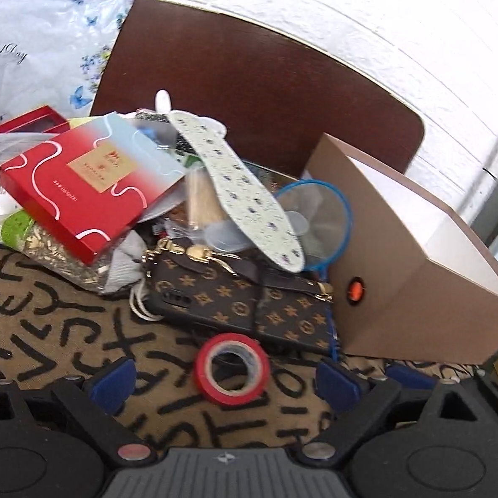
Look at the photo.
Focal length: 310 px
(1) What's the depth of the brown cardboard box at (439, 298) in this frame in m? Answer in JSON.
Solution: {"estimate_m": 0.211}
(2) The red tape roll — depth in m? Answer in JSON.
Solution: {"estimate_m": 0.194}
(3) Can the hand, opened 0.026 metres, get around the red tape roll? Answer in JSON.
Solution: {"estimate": false}
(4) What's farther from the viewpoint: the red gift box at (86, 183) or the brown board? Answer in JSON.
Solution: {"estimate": "brown board"}
